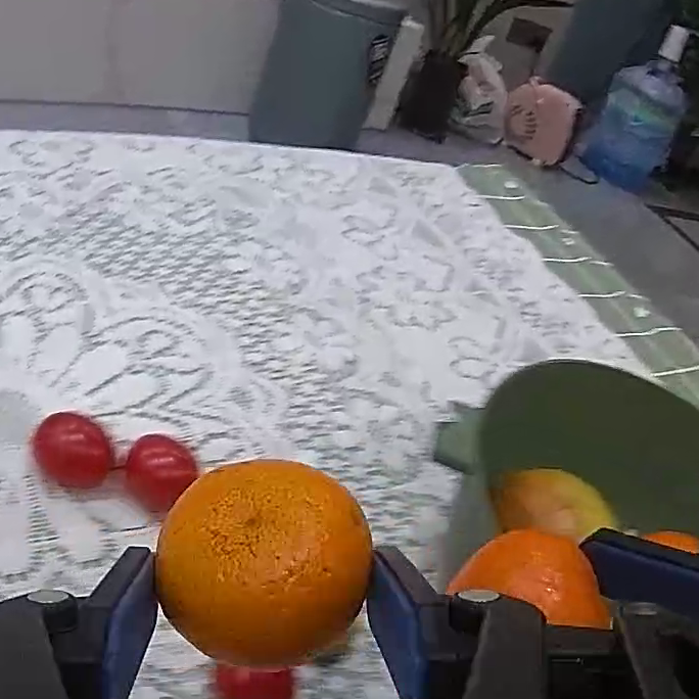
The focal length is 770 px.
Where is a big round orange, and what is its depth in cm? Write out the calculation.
Location: (263, 548)
Opposite edges: (156, 550), (368, 576)
Apparent size = sqrt((368 - 156)^2 + (576 - 550)^2) = 214 px
Real size: about 4.1 cm
Distance = focal length * real size / apparent size = 770 * 4.1 / 214 = 14.8 cm
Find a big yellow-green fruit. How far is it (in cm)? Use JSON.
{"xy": [558, 502], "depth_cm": 29.3}
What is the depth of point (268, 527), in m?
0.139
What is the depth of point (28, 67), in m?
1.430
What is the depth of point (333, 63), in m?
1.473
